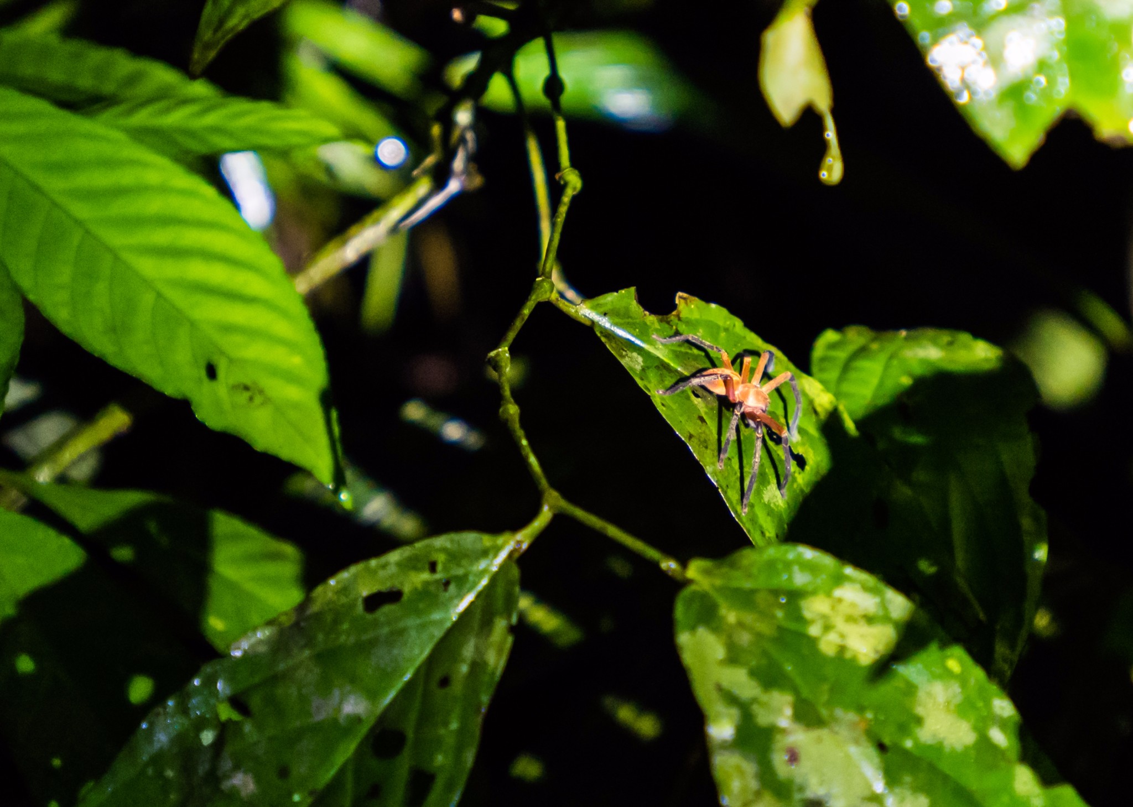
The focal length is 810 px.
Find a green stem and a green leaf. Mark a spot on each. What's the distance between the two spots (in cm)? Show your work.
Green stem: pixel (362, 237), depth ≈ 32.8 cm
Green leaf: pixel (934, 480), depth ≈ 21.3 cm
Difference in the image plane ≈ 20.0 cm
Depth difference = 32.8 - 21.3 = 11.5 cm
Total distance = √(difference in the image plane² + depth difference²) = √(20.0² + 11.5²) = 23.1 cm
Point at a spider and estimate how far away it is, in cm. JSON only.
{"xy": [743, 401], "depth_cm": 22.3}
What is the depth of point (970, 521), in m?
0.203
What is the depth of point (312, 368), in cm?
20.3
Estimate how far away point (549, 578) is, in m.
0.367
